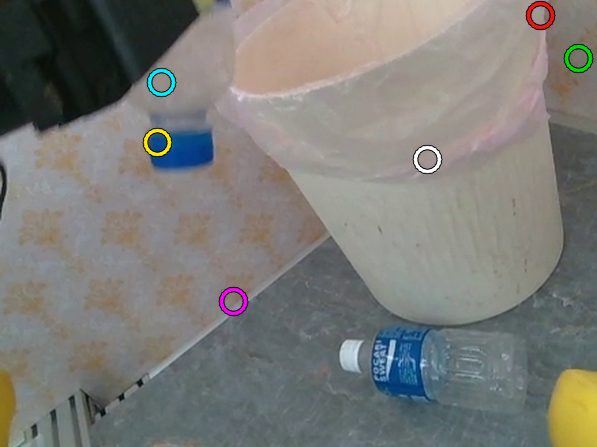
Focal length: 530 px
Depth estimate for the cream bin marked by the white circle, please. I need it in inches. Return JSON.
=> {"answer_in": 15.2}
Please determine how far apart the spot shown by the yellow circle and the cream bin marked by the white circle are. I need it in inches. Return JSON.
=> {"answer_in": 8.5}
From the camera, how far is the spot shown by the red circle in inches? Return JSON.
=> {"answer_in": 14.4}
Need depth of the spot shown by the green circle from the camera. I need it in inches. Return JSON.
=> {"answer_in": 25.3}
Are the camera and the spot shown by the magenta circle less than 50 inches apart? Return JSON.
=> {"answer": true}
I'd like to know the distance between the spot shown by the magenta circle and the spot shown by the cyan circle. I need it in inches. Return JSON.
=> {"answer_in": 23.4}
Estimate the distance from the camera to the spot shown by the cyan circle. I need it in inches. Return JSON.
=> {"answer_in": 8.6}
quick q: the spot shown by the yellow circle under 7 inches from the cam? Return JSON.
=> {"answer": false}
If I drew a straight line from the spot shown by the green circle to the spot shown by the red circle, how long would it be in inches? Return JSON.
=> {"answer_in": 13.0}
